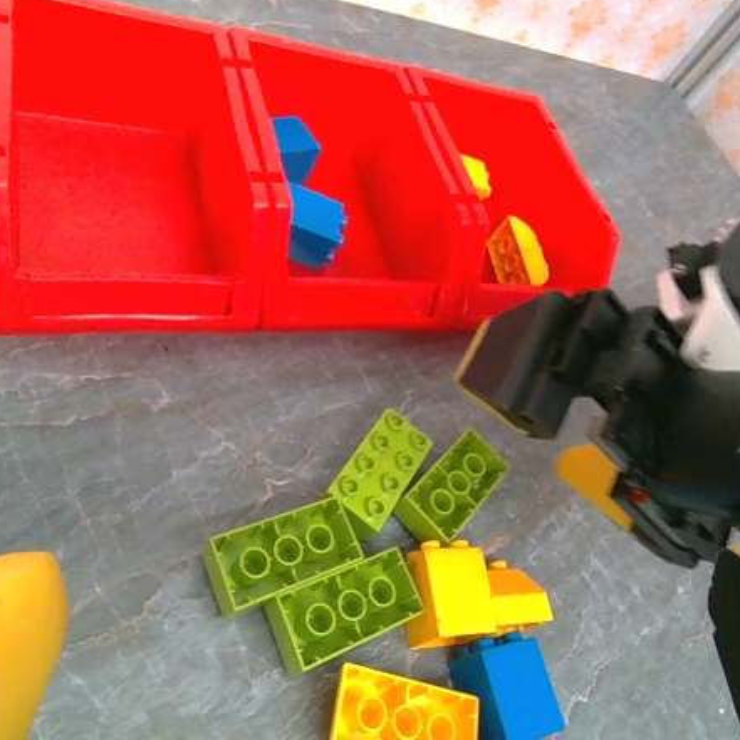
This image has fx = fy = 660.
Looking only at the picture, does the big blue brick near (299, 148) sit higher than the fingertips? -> yes
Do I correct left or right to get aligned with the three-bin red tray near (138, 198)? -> left
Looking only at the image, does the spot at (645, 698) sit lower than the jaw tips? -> yes
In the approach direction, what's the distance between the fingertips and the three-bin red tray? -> 312 millimetres
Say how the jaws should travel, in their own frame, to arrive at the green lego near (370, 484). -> left by 6 millimetres / down by 135 millimetres / forward by 194 millimetres
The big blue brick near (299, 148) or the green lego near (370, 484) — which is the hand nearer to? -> the green lego
